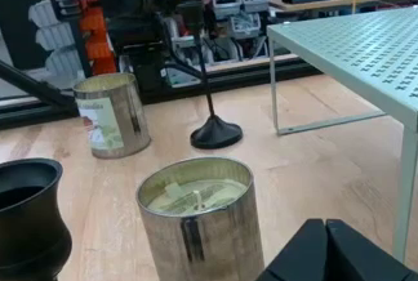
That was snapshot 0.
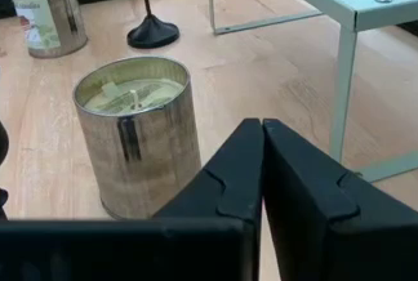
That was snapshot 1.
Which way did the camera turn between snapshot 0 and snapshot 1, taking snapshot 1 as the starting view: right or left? left
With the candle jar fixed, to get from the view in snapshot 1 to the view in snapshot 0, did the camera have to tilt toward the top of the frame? yes
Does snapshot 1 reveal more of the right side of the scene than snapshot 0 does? yes
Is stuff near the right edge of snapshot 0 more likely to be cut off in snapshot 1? no
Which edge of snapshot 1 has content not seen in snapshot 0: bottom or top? bottom
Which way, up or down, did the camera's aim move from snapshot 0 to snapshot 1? down
